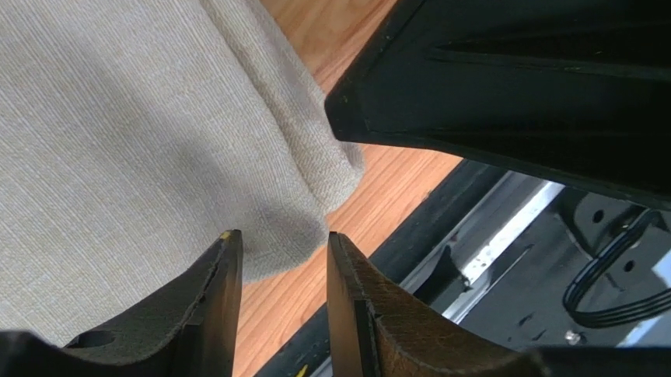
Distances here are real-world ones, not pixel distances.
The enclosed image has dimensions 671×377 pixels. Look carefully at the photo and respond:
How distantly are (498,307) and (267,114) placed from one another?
147 mm

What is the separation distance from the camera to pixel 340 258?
12.1cm

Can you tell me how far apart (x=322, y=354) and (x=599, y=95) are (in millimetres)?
154

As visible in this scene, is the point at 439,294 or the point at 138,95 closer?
the point at 138,95

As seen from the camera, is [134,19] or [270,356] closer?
[134,19]

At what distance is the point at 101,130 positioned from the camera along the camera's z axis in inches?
5.45

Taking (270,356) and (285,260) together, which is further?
(270,356)

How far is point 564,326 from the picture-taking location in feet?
0.83

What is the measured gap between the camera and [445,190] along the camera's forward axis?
20.8 centimetres

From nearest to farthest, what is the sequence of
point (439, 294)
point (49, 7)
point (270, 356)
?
point (49, 7), point (270, 356), point (439, 294)

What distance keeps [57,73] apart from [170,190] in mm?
46

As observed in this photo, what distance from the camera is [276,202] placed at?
152 mm

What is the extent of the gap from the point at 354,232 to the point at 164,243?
2.75 inches

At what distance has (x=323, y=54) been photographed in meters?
0.16

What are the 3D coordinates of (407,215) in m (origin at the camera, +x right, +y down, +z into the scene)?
(0.027, 0.010, 0.198)

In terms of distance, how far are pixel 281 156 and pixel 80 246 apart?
0.224ft

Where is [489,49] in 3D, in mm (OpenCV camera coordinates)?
(28, -26, 95)

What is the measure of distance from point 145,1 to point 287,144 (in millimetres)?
56

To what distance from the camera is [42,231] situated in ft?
0.47

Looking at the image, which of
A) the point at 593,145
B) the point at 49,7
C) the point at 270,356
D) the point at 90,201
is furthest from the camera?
the point at 270,356

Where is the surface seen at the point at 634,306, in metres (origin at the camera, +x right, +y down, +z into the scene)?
(0.143, 0.057, 0.256)

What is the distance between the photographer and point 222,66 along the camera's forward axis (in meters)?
0.14

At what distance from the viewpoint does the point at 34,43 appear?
12.5cm
